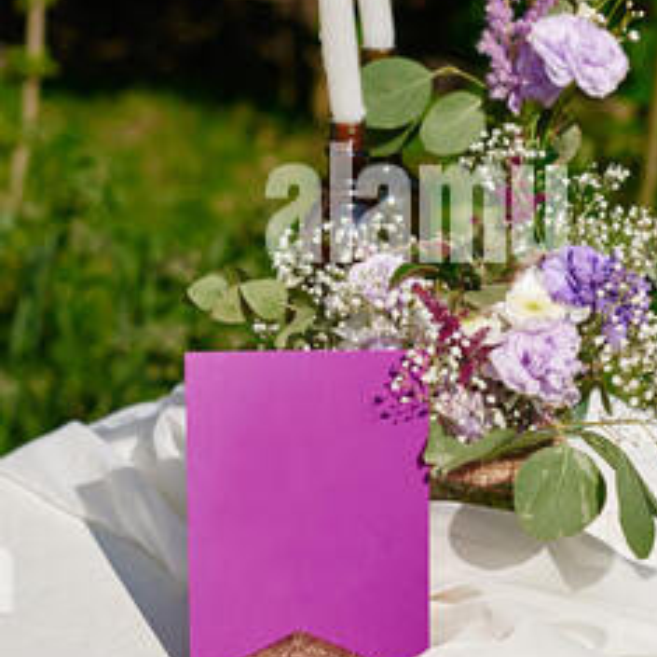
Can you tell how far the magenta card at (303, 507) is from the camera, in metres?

I'd say 1.314 m.

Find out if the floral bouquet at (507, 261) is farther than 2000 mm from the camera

No.

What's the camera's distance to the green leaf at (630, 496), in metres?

It's about 1.312 m away.

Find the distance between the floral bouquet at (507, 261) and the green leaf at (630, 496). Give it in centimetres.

It comes to 16.9 cm.

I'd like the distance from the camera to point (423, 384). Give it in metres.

Point (423, 384) sits about 1.314 m away.

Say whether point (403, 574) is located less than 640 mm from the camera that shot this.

No.

